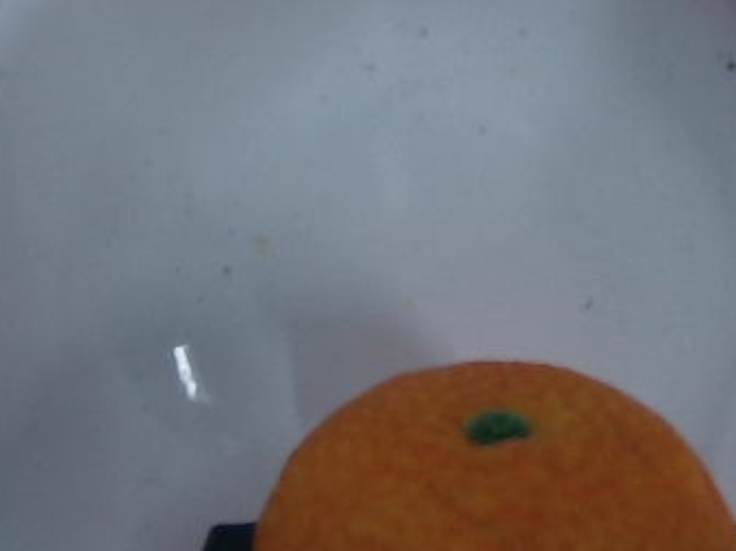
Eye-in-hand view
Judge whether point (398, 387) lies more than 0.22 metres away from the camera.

No

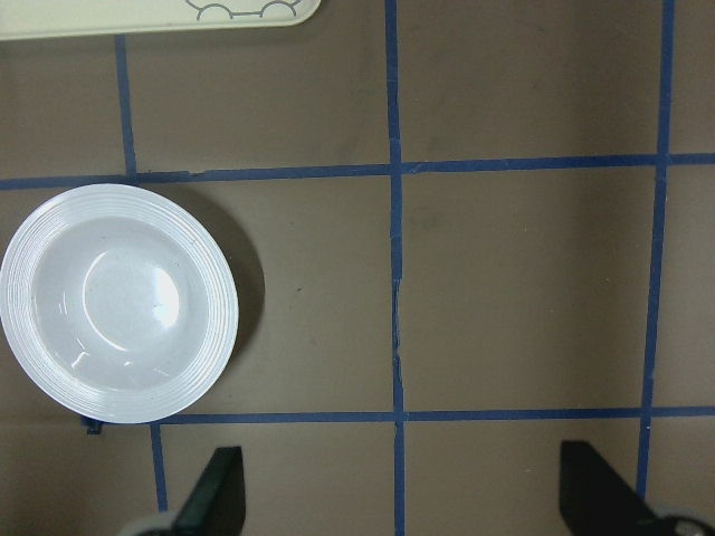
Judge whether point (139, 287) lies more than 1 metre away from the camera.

No

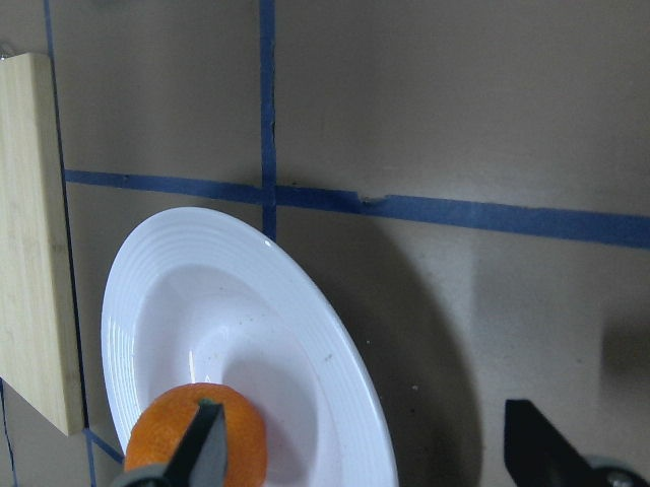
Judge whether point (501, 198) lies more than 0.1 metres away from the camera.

Yes

